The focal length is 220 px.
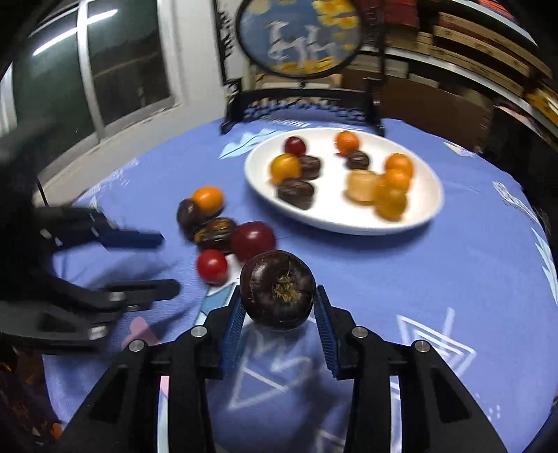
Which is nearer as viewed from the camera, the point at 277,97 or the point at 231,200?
the point at 231,200

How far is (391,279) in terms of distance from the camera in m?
0.169

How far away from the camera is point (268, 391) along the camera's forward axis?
115 millimetres

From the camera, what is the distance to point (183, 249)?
20.8cm

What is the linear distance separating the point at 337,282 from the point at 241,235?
8.8 centimetres

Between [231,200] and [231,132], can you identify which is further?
[231,132]

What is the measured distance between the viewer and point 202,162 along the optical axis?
351 mm

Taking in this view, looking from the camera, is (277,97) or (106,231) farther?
(277,97)

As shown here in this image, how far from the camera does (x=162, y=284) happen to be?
0.124 meters

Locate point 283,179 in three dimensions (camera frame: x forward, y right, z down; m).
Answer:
(0.226, 0.004, -0.062)

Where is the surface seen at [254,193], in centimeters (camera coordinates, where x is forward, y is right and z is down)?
(26.8, -3.2, -5.6)

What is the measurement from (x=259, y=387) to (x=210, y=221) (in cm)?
15.5

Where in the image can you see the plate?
(419, 216)

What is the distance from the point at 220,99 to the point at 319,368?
1608 millimetres

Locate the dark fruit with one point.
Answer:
[277,289]

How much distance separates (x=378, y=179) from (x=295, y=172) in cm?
9.5

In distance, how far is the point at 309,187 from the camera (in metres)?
0.218

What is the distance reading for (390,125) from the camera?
0.472 metres

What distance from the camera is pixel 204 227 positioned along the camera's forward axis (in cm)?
19.8
